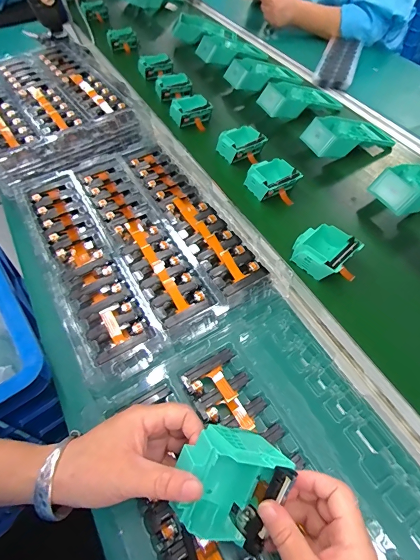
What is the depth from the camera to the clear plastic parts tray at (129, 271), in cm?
48.1
